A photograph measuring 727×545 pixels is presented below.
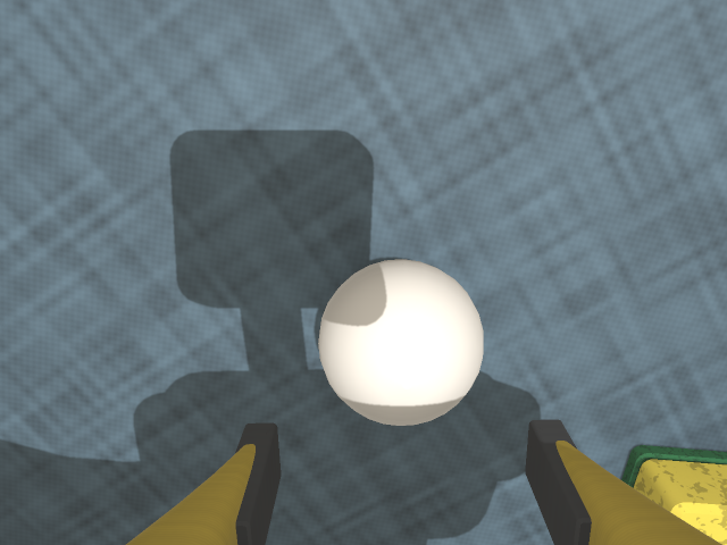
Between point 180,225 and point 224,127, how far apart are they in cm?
3.0

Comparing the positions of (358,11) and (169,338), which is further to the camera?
(169,338)

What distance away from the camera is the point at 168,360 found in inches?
6.79

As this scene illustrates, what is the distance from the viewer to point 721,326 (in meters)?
0.171

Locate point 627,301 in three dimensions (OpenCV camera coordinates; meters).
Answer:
(0.079, 0.009, 0.168)

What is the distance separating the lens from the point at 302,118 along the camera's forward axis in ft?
0.485

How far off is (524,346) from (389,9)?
104 millimetres

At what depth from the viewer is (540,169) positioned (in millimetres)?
153

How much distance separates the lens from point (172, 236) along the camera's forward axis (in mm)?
159

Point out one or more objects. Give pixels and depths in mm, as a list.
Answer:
- ball (401, 342): 126 mm

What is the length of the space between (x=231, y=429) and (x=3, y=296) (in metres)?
0.078

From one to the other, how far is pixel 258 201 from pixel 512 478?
125mm

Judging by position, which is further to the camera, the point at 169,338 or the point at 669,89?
the point at 169,338

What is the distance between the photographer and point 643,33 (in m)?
0.142

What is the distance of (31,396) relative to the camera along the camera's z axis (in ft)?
0.579

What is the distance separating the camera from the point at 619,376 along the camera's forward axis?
0.177 m

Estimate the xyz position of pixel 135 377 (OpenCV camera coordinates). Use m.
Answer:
(-0.071, 0.033, 0.174)
